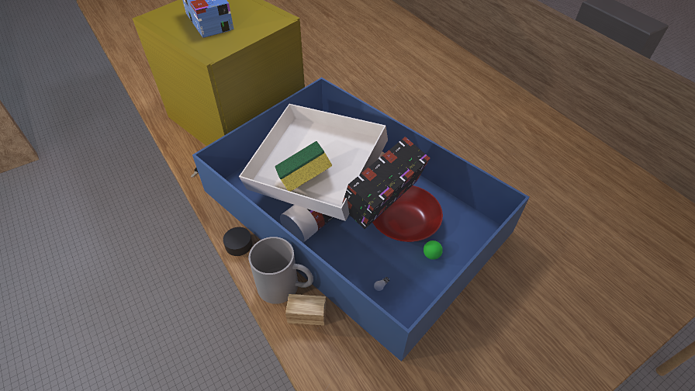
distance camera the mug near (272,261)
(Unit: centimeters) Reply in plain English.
93.4 cm or so.
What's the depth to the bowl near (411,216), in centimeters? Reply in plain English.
The depth is 104.2 cm.
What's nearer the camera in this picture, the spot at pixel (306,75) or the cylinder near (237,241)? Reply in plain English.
That's the cylinder near (237,241).
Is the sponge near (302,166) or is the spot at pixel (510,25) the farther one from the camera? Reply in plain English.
I'd go with the spot at pixel (510,25).
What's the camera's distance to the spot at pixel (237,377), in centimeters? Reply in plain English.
Somewhere near 146.4 cm.
